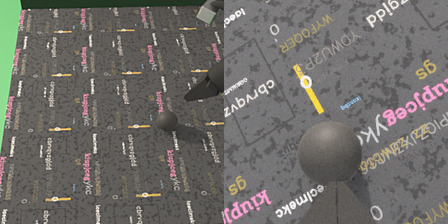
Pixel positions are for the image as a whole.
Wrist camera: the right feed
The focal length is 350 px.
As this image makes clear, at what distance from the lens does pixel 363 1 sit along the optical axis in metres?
0.271

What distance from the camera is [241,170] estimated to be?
0.877ft

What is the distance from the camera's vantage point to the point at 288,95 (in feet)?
0.887

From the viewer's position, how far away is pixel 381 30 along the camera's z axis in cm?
26.3

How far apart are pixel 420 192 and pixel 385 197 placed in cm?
2.4

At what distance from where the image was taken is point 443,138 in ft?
0.772

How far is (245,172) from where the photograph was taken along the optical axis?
26.6 centimetres

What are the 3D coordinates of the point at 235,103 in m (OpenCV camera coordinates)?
(-0.081, -0.007, 0.281)

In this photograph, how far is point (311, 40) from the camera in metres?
0.276

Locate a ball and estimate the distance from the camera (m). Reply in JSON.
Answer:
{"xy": [329, 153], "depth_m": 0.209}

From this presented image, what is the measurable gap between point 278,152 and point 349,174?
0.227ft

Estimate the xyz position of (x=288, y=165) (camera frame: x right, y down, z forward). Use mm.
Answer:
(-36, 40, 259)

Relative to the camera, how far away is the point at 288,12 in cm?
28.6
